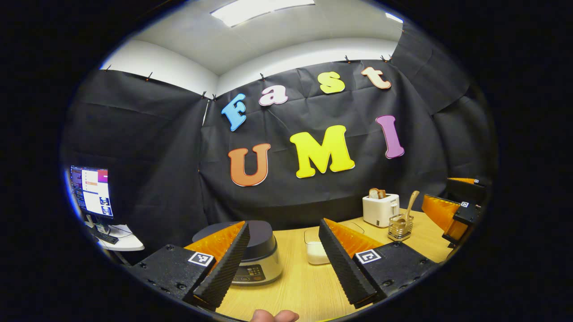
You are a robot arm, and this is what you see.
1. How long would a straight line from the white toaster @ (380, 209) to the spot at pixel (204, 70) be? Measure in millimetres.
It comes to 2827 mm.
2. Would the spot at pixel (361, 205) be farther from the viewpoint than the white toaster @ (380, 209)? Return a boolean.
true
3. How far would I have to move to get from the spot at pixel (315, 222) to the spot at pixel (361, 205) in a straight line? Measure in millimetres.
Straight line: 275 mm.
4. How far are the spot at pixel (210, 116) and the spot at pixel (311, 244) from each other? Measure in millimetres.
Straight line: 1319 mm.
